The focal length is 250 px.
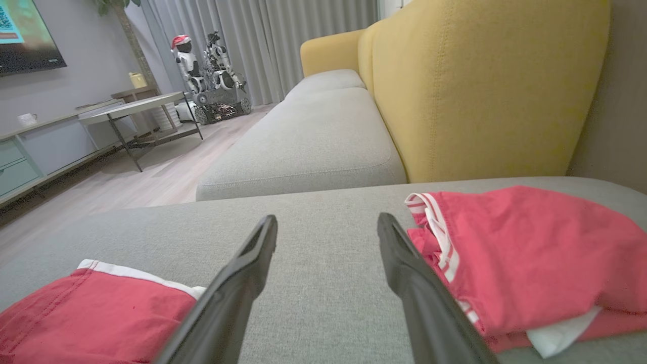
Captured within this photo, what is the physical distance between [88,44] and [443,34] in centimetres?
348.0

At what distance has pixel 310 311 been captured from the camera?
22.7cm

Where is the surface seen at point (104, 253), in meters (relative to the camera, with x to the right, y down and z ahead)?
(-0.334, 0.078, 0.370)

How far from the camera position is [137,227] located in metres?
0.428

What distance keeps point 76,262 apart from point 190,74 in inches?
140.30

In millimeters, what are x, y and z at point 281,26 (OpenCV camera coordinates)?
(-547, -2260, 3149)

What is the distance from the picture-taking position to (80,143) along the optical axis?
198.5 cm

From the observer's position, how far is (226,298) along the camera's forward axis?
0.069 metres

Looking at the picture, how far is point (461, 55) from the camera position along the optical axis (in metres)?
0.404

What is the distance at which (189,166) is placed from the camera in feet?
5.965

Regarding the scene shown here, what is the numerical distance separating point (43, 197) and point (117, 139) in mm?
789

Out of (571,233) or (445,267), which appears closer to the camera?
(445,267)

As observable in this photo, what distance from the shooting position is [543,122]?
43.7 centimetres

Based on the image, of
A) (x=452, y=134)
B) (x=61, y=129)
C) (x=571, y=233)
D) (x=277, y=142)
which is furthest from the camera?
(x=61, y=129)

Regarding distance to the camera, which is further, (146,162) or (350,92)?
(146,162)

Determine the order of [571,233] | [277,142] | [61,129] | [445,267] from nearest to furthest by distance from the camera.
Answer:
[445,267] → [571,233] → [277,142] → [61,129]

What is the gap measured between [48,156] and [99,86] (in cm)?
111.8

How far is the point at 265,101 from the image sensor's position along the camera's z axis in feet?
11.934

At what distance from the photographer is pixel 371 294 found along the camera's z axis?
231 millimetres

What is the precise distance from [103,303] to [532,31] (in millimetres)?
652

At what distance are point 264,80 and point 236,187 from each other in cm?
337.9

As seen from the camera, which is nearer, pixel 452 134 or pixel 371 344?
pixel 371 344

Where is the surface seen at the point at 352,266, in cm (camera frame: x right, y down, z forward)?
(3.0, 6.8, 26.3)
